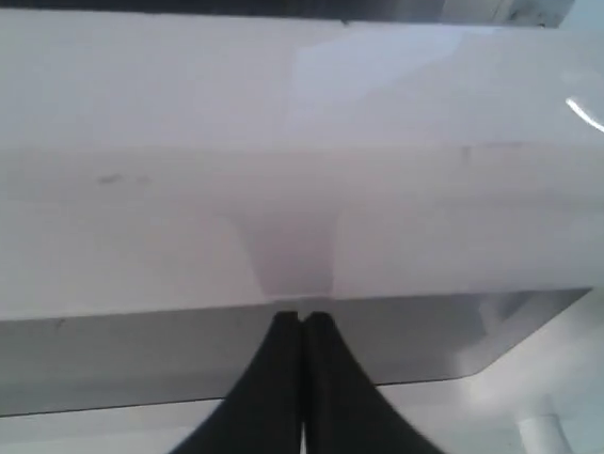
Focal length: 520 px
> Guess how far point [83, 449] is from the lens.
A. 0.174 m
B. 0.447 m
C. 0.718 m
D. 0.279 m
D.
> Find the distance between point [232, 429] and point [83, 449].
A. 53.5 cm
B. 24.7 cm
B.
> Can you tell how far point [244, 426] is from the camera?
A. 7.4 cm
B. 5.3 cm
A.
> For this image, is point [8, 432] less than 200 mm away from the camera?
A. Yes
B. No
B.
